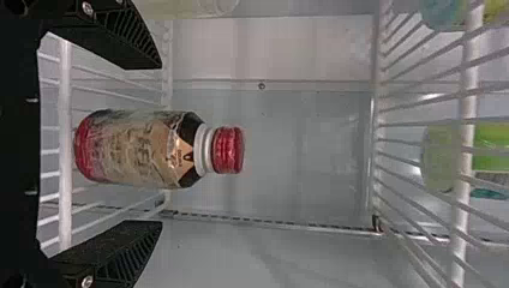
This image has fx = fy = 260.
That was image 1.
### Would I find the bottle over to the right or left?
left

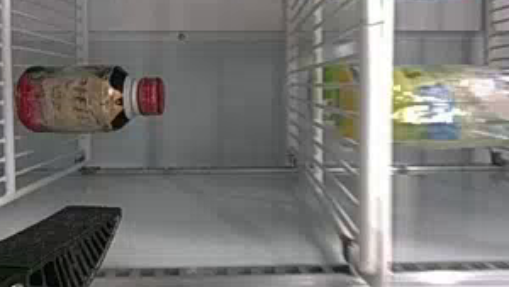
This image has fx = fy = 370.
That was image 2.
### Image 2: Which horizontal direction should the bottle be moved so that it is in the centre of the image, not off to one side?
right

